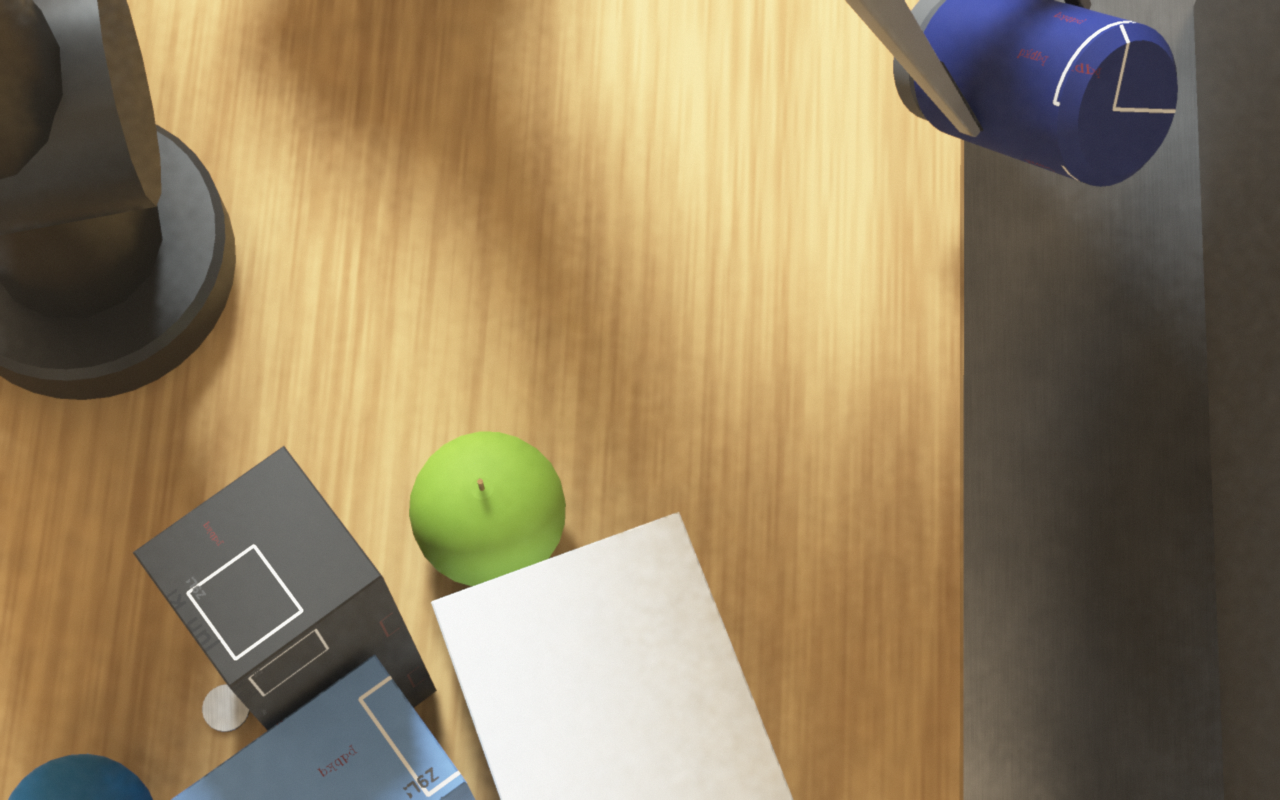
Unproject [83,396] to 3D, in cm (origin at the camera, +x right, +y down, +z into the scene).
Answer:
(-26.2, -0.2, 104.0)

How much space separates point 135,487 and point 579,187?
0.257 m

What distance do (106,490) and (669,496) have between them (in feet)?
0.864

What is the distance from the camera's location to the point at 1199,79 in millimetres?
1998

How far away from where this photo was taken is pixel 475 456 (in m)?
0.971

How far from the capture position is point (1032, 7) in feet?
3.145

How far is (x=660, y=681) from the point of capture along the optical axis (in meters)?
0.937

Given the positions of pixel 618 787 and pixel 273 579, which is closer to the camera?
pixel 273 579

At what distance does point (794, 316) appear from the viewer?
3.471 feet

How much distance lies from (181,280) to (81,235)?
8.2 cm

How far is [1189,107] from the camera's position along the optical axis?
6.568ft

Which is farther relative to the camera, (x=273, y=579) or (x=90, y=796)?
(x=90, y=796)

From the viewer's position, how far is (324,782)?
84.6 cm

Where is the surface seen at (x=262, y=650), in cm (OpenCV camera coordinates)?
(-13.7, 9.1, 80.1)

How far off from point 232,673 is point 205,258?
0.293m

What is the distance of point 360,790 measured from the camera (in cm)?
84.5

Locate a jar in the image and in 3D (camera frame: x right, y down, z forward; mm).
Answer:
(1051, 84), at (172, -132, 924)
